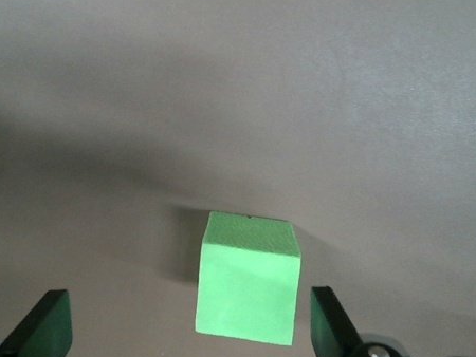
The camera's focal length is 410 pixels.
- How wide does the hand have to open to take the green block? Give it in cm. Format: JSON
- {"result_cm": 5.9}
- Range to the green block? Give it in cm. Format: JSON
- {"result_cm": 24.3}
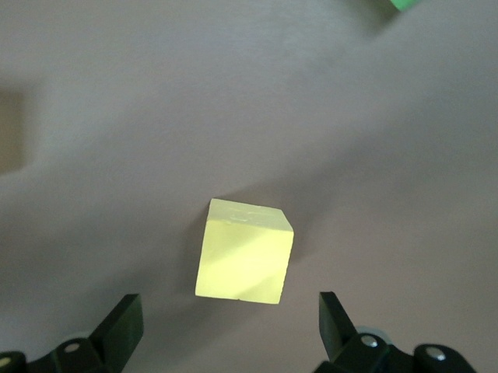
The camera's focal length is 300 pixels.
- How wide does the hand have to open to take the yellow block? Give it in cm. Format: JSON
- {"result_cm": 6.0}
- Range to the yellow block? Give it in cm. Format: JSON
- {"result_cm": 20.3}
